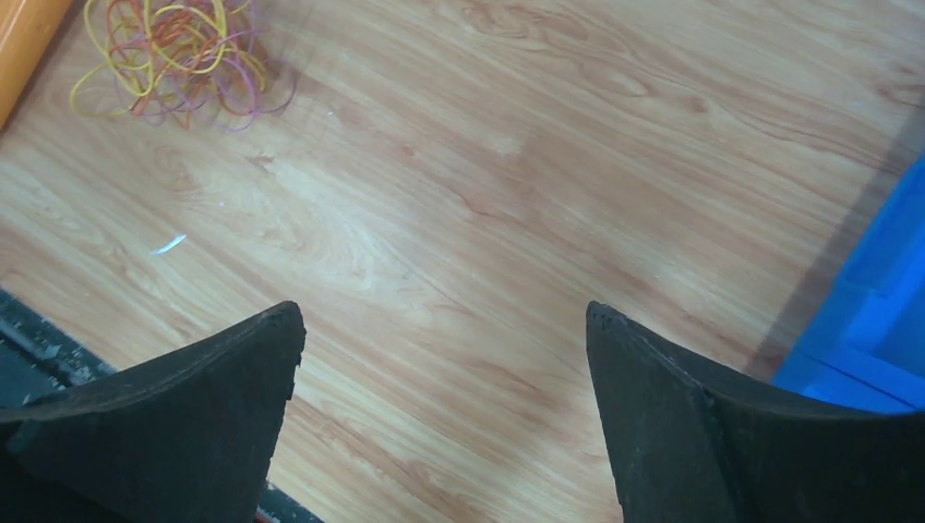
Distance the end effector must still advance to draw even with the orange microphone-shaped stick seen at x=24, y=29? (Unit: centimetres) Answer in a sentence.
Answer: Only counting the approach direction, the orange microphone-shaped stick seen at x=24, y=29 is forward of the fingertip plane by 27 cm.
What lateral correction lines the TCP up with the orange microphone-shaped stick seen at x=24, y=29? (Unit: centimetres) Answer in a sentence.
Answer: The left/right displacement of the orange microphone-shaped stick seen at x=24, y=29 relative to the tool tip is 31 cm to the left.
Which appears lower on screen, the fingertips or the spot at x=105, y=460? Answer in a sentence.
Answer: The spot at x=105, y=460 is lower in the image.
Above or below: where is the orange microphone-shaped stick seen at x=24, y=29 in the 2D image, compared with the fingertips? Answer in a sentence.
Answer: The orange microphone-shaped stick seen at x=24, y=29 appears above the fingertips in the 2D image.
